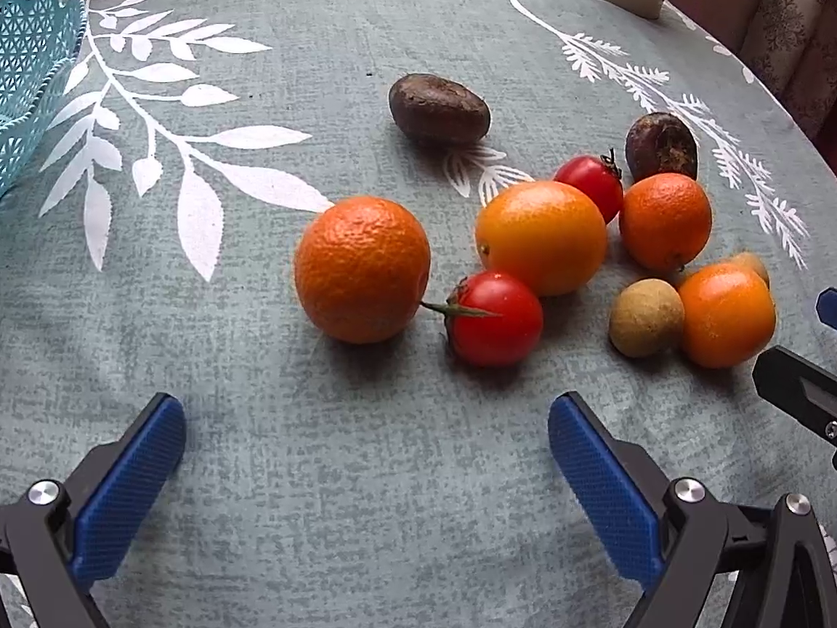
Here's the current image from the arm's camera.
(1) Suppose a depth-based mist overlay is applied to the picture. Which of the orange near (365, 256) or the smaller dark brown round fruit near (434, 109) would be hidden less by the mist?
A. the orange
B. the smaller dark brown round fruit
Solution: A
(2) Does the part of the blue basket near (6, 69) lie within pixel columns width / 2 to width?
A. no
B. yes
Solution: A
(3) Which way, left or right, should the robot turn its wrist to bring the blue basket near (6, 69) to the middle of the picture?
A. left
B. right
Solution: A
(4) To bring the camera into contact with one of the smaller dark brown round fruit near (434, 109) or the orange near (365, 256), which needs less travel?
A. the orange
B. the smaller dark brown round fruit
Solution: A
